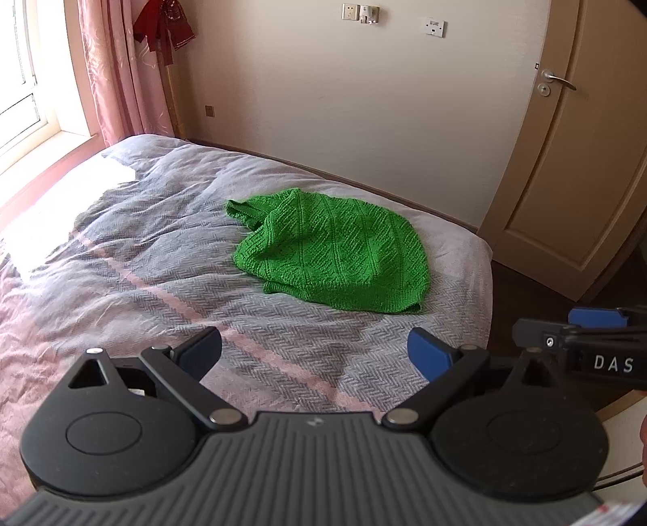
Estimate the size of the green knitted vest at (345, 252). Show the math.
Actual size ≈ 39.1 cm
Edges: (247, 235), (428, 268)
Apparent size = sqrt((428 - 247)^2 + (268 - 235)^2) = 184 px
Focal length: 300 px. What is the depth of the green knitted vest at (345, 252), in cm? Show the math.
Distance = focal length * actual size / apparent size = 300 * 39.1 / 184 = 63.8 cm
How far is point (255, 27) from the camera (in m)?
1.295
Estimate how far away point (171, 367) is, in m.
0.082
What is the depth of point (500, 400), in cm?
5.8
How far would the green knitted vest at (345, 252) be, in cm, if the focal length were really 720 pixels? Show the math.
Distance = focal length * actual size / apparent size = 720 * 39.1 / 184 = 153.0 cm
